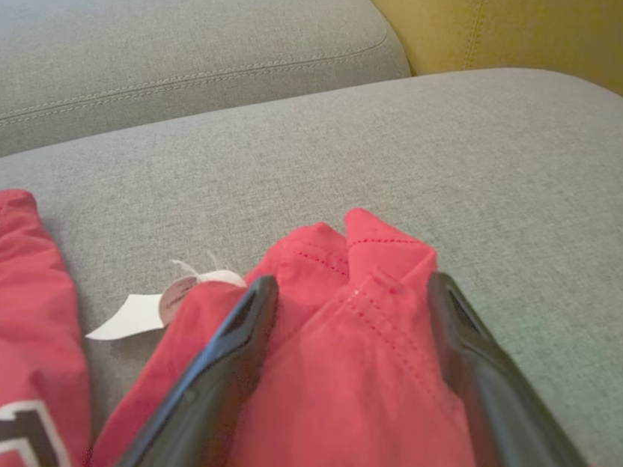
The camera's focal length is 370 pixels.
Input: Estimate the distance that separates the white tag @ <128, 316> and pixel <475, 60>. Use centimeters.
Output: Roughly 41.4 cm.
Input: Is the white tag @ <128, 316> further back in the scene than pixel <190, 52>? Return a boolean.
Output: False
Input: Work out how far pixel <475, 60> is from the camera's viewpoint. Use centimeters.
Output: It's 39.3 cm away.
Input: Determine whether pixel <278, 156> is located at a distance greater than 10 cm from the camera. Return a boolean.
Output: True
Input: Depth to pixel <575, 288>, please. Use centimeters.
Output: Close to 14.1 cm.
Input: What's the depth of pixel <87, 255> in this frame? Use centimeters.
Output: 16.9 cm.
